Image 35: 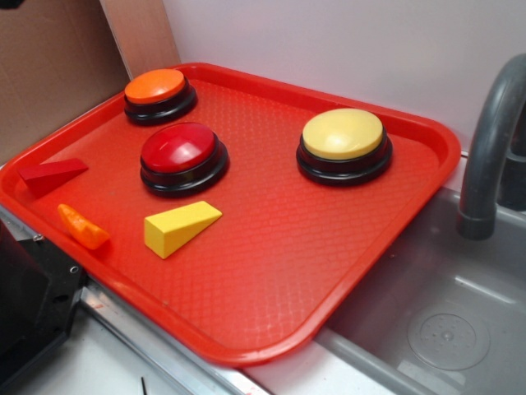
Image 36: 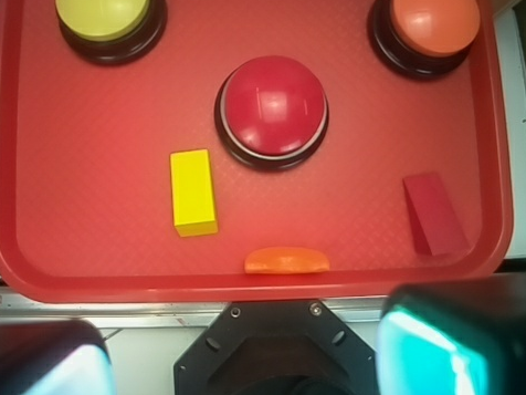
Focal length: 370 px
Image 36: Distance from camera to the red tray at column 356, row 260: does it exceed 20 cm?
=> Yes
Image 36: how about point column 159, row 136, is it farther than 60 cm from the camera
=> No
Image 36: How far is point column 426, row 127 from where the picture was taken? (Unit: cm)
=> 30.4 cm
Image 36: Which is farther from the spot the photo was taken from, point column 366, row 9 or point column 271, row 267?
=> Point column 366, row 9
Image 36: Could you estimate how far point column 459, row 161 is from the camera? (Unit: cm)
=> 30.2 cm
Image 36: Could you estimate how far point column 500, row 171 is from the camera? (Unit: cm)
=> 29.0 cm
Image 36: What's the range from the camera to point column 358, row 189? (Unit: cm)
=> 29.5 cm
